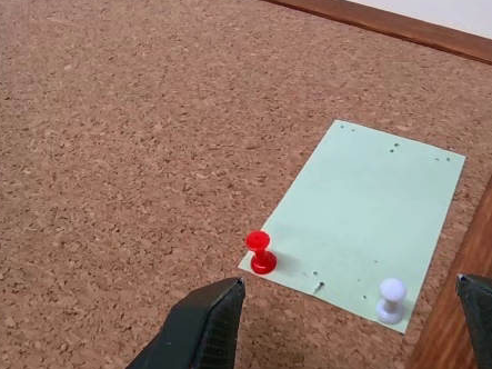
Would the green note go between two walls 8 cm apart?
Yep
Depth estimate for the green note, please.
Around 13.8 cm
